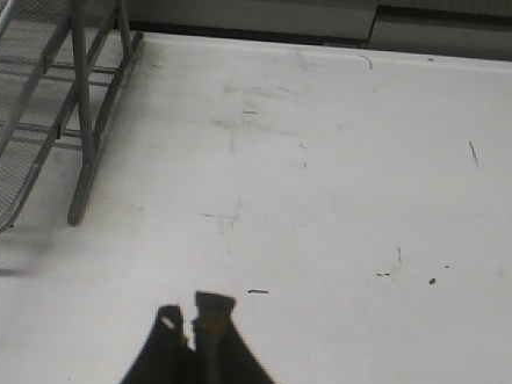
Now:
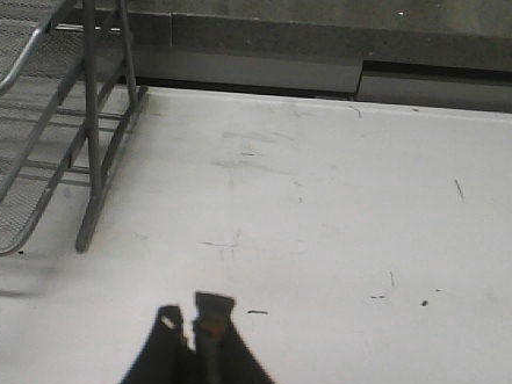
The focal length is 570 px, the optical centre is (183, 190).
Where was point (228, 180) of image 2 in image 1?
[229, 142]
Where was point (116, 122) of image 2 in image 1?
[110, 76]
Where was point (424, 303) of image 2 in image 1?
[432, 281]
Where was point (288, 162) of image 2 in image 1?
[293, 121]
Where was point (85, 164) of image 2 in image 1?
[76, 127]
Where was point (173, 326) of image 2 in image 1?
on the gripper
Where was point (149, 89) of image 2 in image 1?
[144, 36]
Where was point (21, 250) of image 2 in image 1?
[10, 225]
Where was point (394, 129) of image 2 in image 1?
[406, 81]
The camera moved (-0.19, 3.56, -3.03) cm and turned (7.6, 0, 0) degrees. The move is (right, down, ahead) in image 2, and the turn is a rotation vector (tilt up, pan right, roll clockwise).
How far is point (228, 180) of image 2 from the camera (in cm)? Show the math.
Same point in image 1: (229, 142)
Lens distortion: small
Without the rotation = (229, 142) rotated by (-7.6, 0, 0) degrees = (229, 218)
Parallax in y = 218 - 180 = 38 px
Pixels from centre = 218 - 190 = 28 px
Depth = (focal length * move down - pixels from centre * move ahead) / parallax = (570 * 3.56 - 28 * (-3.03)) / 38 = (2029.2 - (-84.84)) / 38 = 2114.04 / 38 = 55.6 cm
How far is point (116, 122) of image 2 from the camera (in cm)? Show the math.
Same point in image 1: (110, 76)
Lens distortion: small
Without the rotation = (110, 76) rotated by (-7.6, 0, 0) degrees = (111, 153)
Parallax in y = 153 - 122 = 31 px
Pixels from centre = 153 - 190 = -37 px
Depth = (focal length * move down - pixels from centre * move ahead) / parallax = (570 * 3.56 - (-37) * (-3.03)) / 31 = (2029.2 - 112.11) / 31 = 1917.09 / 31 = 61.8 cm
